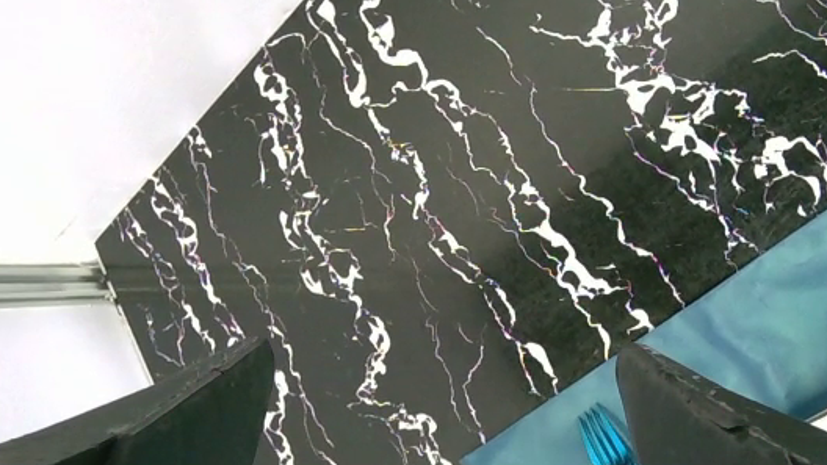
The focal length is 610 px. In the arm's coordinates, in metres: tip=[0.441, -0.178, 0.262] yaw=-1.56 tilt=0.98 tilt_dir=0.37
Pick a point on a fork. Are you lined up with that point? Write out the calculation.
Fork: at (611, 456)
Where the gripper would land if lowered straight down: (634, 325)
Offset right in the image ≈ -0.013 m
Offset up in the image ≈ -0.080 m
Image right, in the arm's axes = (cos(yaw), sin(yaw)) = (cos(-1.56), sin(-1.56)) = (0.011, -1.000)
Image up, in the arm's axes = (-sin(yaw), cos(yaw)) = (1.000, 0.011)
Move = offset right × image right + offset up × image up = -0.013 × (0.011, -1.000) + (-0.080) × (1.000, 0.011) = (-0.080, 0.012) m
Target = tip + move = (0.441, -0.178) + (-0.080, 0.012) = (0.361, -0.166) m
Length of the move = √((-0.080)² + 0.012²) = 0.081 m
Lined up (within 0.02 m)? 0.081 ≥ 0.02, so no
